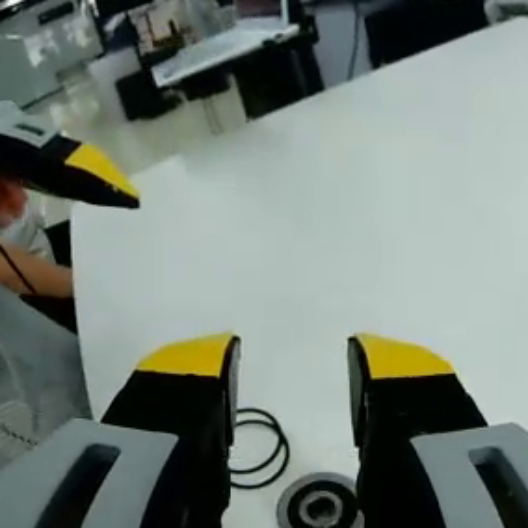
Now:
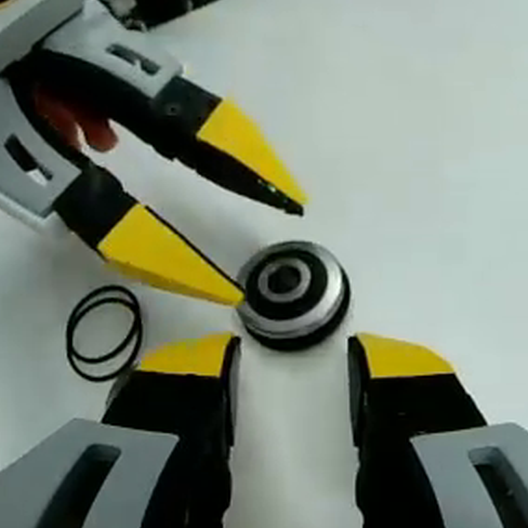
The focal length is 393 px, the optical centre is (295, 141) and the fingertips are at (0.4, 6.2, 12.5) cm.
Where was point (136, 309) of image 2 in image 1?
[278, 430]
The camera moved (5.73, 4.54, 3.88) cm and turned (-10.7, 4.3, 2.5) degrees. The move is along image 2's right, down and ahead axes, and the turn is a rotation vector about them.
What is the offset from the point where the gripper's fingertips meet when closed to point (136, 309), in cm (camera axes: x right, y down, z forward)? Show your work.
Same point in image 1: (278, 430)
Lens distortion: too large to triangulate
Depth by eye ≈ 15.7 cm
Right of the camera ≈ -7.2 cm
Down from the camera ≈ 7.6 cm
From the fingertips = (right, down, depth) - fingertips = (-7.2, 7.6, 15.7) - (0.4, 6.2, 12.5) = (-7.6, 1.4, 3.2) cm
Between the fingers? no
